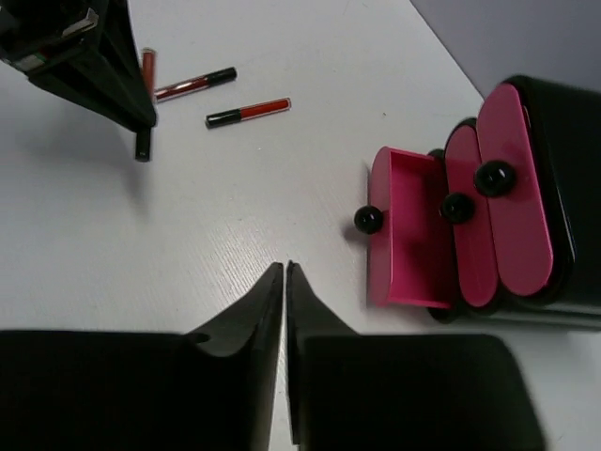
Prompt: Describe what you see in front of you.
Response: I see a pale tabletop with a black cabinet on the right that has pink drawers with round black knobs, one of them pulled open and empty. At the upper left, another black gripper is at a red and black stick, with two similar sticks lying nearby. The dark fingers of my own gripper are at the bottom of the view.

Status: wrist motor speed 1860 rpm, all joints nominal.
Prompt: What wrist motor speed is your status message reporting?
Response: My wrist motor speed is reported as 1860 rpm.

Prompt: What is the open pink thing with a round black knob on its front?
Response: A drawer.

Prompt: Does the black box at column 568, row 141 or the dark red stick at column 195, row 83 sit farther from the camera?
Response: the dark red stick

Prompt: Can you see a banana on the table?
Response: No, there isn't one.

